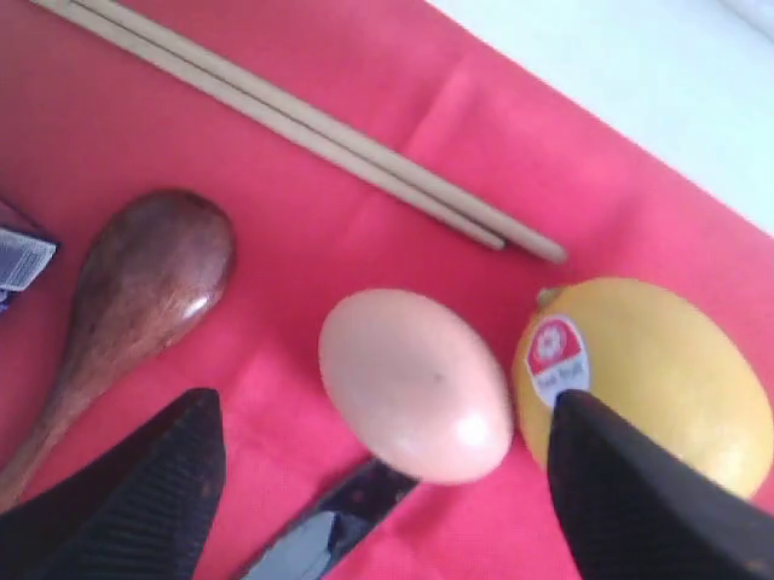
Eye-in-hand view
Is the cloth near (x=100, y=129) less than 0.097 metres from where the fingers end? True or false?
false
